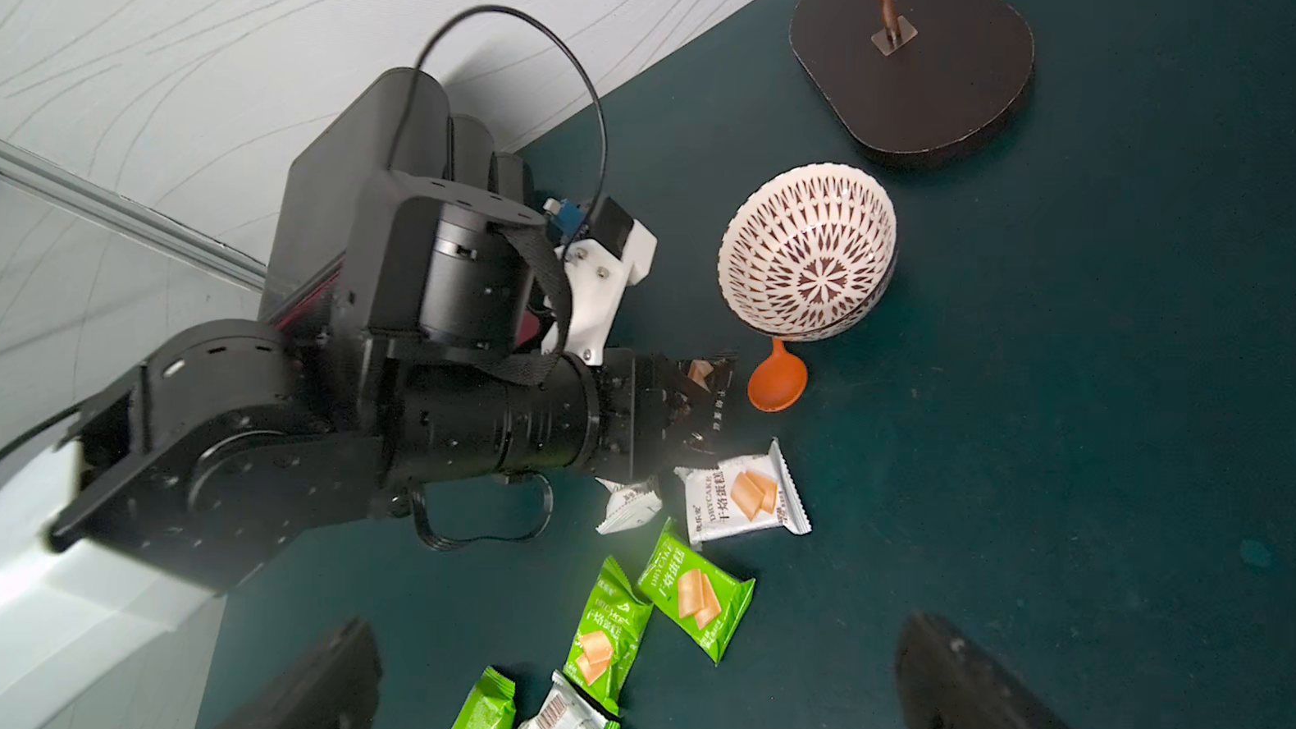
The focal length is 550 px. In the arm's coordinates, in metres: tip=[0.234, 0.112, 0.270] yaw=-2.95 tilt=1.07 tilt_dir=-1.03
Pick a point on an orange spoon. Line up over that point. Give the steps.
Orange spoon: pixel (776, 386)
Where the gripper would land: (897, 670)
Offset right in the picture ≈ -0.041 m
Offset up in the picture ≈ 0.160 m
Picture right, in the arm's axes = (cos(yaw), sin(yaw)) = (cos(-2.95), sin(-2.95)) = (-0.982, -0.190)
Picture up, in the arm's axes = (-sin(yaw), cos(yaw)) = (0.190, -0.982)
Move = offset right × picture right + offset up × picture up = -0.041 × (-0.982, -0.190) + 0.160 × (0.190, -0.982) = (0.071, -0.149) m
Target = tip + move = (0.234, 0.112) + (0.071, -0.149) = (0.305, -0.037) m
Distance to move = √(0.071² + (-0.149)²) = 0.165 m
Lined up before moving (within 0.02 m)? 0.165 ≥ 0.02, so no
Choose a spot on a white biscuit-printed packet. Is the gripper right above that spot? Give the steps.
White biscuit-printed packet: pixel (743, 495)
Where the gripper would land: (897, 670)
Offset right in the picture ≈ -0.072 m
Offset up in the picture ≈ 0.093 m
Picture right, in the arm's axes = (cos(yaw), sin(yaw)) = (cos(-2.95), sin(-2.95)) = (-0.982, -0.190)
Picture up, in the arm's axes = (-sin(yaw), cos(yaw)) = (0.190, -0.982)
Move = offset right × picture right + offset up × picture up = -0.072 × (-0.982, -0.190) + 0.093 × (0.190, -0.982) = (0.088, -0.078) m
Target = tip + move = (0.234, 0.112) + (0.088, -0.078) = (0.322, 0.034) m
Distance to move = √(0.088² + (-0.078)²) = 0.118 m
Lined up (within 0.02 m)? 0.118 ≥ 0.02, so no
